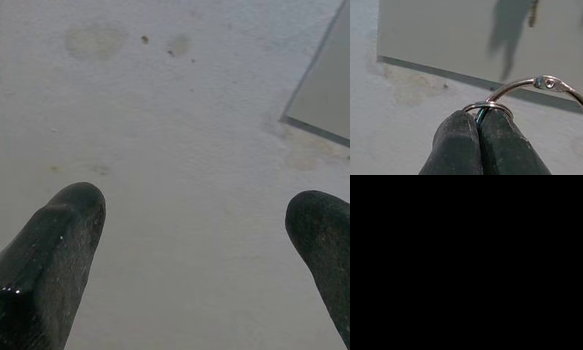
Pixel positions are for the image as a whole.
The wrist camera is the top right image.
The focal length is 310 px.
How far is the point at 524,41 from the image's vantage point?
28.6cm

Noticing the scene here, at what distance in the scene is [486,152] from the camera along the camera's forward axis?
76 mm

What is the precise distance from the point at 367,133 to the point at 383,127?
1.21 inches

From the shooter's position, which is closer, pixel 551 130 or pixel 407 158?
pixel 551 130

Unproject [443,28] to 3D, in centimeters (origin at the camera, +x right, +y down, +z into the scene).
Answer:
(-2.4, -6.1, 32.0)

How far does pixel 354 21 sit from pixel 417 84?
0.113 meters

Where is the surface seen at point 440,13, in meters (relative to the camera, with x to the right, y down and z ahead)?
(-0.027, -0.075, 0.317)

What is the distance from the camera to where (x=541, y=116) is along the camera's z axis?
0.971 feet

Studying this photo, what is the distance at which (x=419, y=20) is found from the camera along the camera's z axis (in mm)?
330

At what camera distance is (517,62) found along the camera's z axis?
0.293 m

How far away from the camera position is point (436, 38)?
0.326 m

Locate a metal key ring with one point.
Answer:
(551, 83)

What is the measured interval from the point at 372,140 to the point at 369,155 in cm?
2.5

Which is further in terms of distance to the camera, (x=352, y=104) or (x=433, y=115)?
(x=352, y=104)

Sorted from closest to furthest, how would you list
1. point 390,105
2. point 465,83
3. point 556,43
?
point 556,43, point 465,83, point 390,105

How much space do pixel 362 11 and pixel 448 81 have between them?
0.137 m

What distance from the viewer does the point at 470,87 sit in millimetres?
322

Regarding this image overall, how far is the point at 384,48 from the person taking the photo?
14.14 inches
